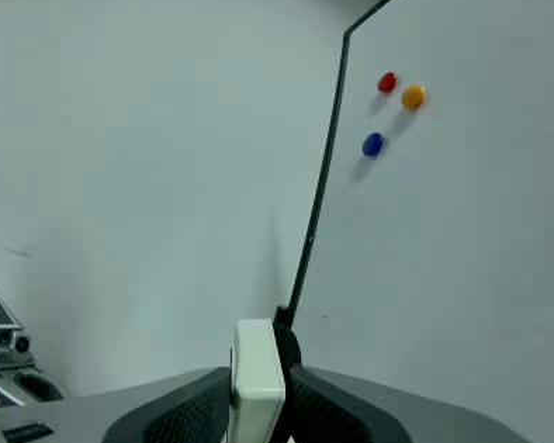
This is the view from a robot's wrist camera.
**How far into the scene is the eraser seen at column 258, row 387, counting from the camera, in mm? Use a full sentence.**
The camera is separated from the eraser seen at column 258, row 387 by 78 mm.

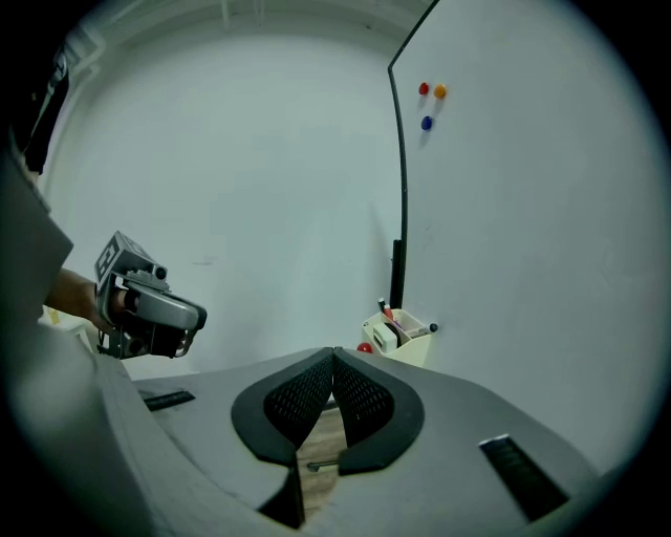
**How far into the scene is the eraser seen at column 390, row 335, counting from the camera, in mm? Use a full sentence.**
The camera is separated from the eraser seen at column 390, row 335 by 244 mm.

